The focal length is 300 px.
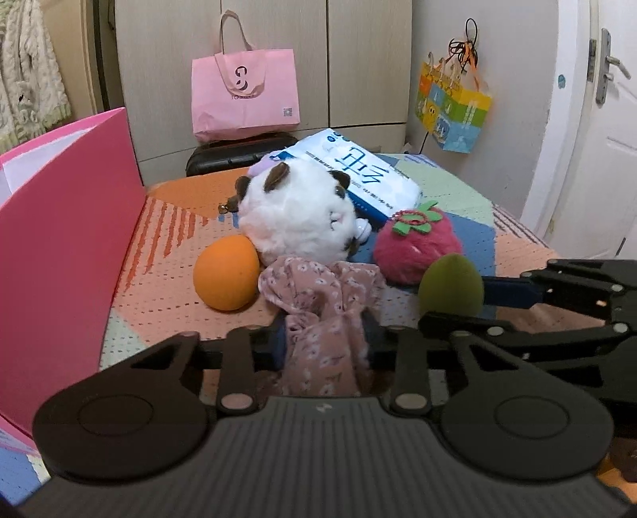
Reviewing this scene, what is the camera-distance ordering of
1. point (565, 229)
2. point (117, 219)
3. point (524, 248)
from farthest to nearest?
1. point (565, 229)
2. point (524, 248)
3. point (117, 219)

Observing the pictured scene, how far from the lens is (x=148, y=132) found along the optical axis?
0.81 metres

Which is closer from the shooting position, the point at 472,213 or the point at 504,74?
the point at 472,213

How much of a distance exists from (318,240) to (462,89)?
717mm

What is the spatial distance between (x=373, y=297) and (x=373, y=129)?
3.558 ft

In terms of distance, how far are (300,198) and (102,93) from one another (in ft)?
2.46

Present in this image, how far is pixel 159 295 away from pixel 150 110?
87.9 centimetres

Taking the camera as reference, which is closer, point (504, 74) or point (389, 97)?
point (504, 74)

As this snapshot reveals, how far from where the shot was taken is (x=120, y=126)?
217mm

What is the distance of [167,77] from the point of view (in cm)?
73.7

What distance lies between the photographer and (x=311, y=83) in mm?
915

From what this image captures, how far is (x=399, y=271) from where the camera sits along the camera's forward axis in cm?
18.2

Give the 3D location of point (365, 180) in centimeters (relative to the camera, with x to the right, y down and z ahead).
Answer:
(3.6, -5.4, 23.9)

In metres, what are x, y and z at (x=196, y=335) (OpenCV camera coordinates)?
(-0.044, 0.031, 0.094)

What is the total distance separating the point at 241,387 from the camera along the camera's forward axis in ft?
0.21

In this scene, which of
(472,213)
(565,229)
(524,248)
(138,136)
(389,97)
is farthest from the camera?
(389,97)

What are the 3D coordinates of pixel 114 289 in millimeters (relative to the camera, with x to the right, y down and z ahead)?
(-157, 33, 184)

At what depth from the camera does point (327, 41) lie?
83.9 cm

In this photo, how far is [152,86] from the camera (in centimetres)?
73.4

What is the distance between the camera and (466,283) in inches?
5.60

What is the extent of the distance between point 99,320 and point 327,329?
150 mm

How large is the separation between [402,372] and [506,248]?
0.21 meters

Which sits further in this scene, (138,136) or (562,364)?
(138,136)
